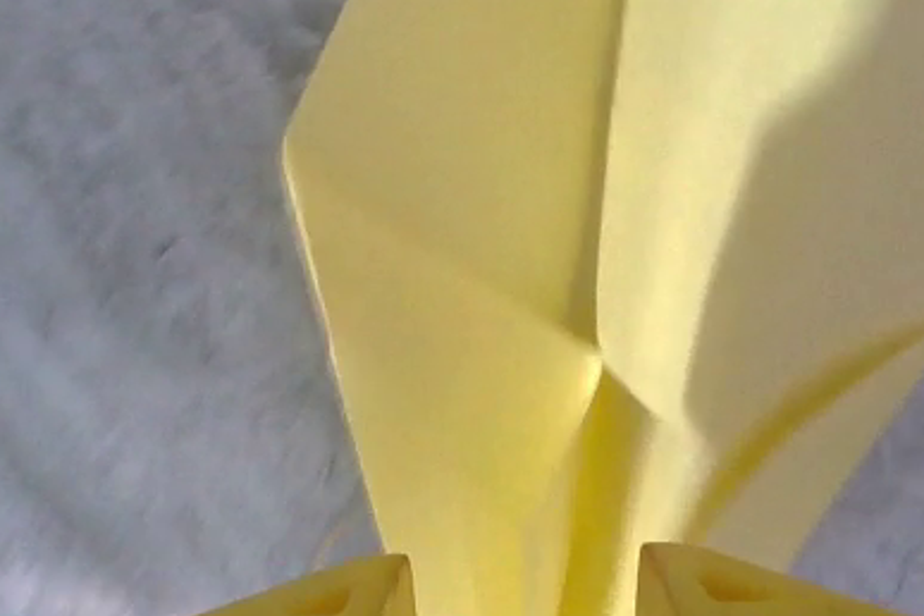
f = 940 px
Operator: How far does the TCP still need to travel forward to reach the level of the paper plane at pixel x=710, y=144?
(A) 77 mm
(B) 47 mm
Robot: (A) 77 mm
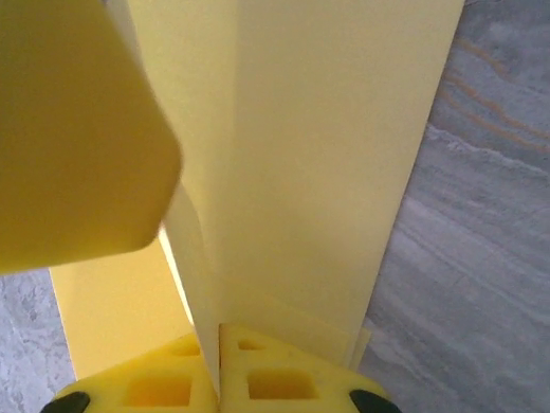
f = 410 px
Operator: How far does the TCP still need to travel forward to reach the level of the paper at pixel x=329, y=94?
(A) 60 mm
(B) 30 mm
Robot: (B) 30 mm
